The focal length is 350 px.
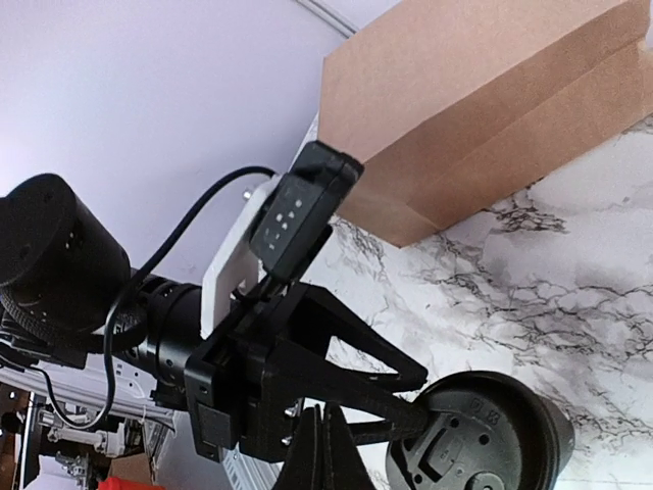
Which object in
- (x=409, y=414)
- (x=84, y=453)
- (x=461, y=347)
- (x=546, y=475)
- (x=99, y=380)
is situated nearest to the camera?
(x=546, y=475)

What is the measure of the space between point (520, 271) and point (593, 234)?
0.07 meters

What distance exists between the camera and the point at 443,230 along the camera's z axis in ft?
1.09

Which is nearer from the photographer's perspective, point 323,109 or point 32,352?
point 32,352

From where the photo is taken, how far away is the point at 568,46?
0.509 ft

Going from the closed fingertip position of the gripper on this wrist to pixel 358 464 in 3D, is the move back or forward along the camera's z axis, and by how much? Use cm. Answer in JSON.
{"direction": "back", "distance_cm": 3.0}

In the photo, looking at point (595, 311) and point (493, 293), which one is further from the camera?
point (493, 293)

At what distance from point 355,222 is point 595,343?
23.1 centimetres

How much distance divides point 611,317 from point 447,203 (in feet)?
0.56

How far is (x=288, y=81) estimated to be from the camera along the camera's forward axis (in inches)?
27.47

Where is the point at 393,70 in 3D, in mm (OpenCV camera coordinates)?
(71, -162, 303)

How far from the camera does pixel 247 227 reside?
0.13m

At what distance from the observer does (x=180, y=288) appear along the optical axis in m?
0.18

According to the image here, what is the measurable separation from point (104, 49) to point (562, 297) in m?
0.77

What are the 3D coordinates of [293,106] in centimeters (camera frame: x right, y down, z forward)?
(-5.3, -29.0, 71.8)

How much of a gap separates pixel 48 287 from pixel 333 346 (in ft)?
1.10

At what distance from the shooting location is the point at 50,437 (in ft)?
3.03

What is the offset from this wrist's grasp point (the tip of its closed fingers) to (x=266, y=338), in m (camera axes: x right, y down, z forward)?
(-0.023, -0.011, 0.051)

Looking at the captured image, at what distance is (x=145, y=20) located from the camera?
0.53 meters

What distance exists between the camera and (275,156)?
729mm

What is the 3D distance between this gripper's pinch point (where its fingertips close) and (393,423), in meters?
0.07

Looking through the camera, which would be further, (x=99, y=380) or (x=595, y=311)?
(x=99, y=380)

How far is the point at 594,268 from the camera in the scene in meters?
0.20

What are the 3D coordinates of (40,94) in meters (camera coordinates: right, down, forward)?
(-0.515, -0.273, 0.472)

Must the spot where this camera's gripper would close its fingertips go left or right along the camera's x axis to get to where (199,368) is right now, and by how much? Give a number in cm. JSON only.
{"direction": "left", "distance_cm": 4.6}

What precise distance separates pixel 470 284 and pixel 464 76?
17.3cm

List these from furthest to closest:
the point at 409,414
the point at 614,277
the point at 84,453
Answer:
the point at 84,453 > the point at 614,277 > the point at 409,414
